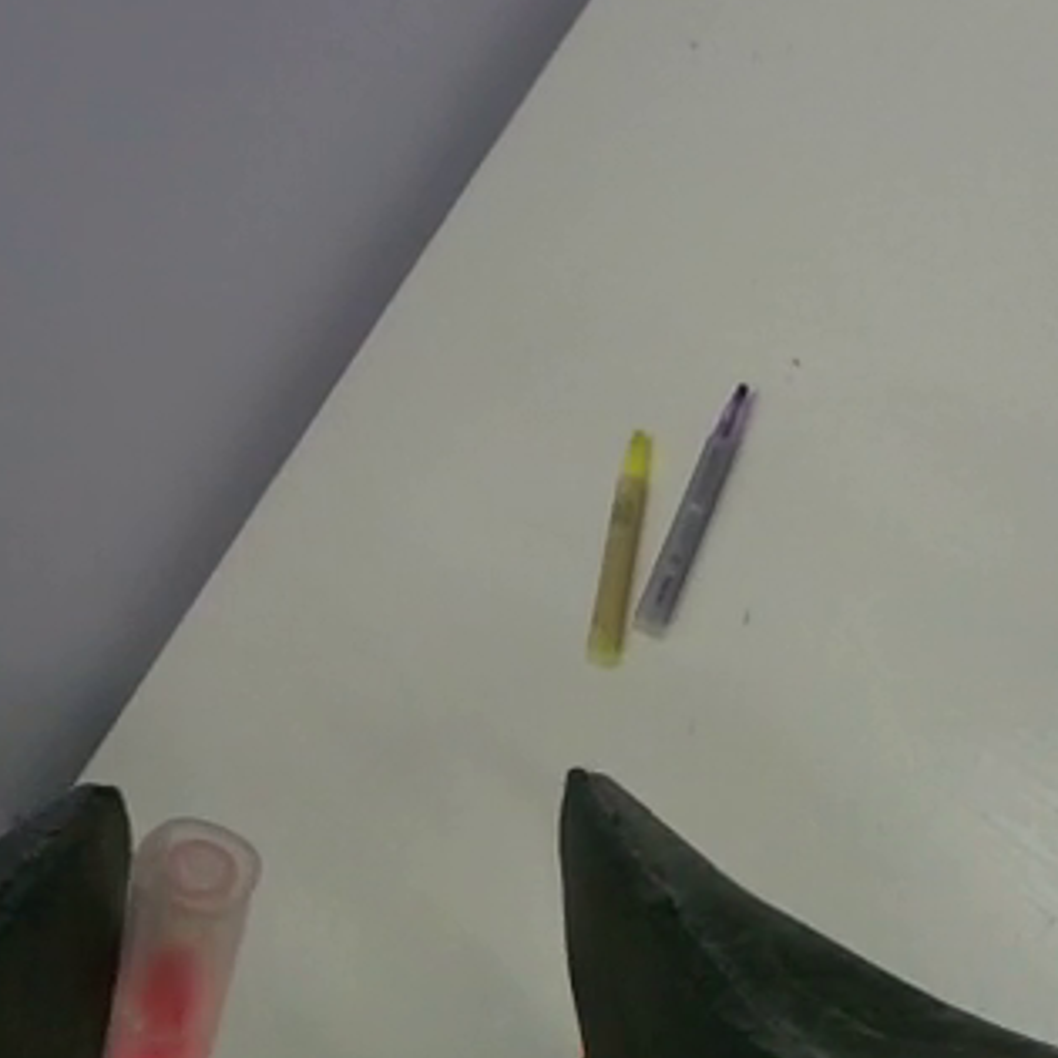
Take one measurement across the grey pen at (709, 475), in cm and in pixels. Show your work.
Actual size ≈ 10.3 cm
Opposite edges: (646, 633), (745, 386)
Size in the image = √((745 - 646)² + (633 - 386)²) = 266 px
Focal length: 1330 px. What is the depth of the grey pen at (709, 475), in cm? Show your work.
Distance from the camera = focal length · actual size / size in the image = 1330 · 10.3 / 266 = 51.5 cm
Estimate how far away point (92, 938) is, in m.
0.131
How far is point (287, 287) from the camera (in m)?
0.784
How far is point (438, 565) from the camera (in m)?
0.621
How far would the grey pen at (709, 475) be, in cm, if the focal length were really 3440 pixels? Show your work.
Distance from the camera = focal length · actual size / size in the image = 3440 · 10.3 / 266 = 133.2 cm
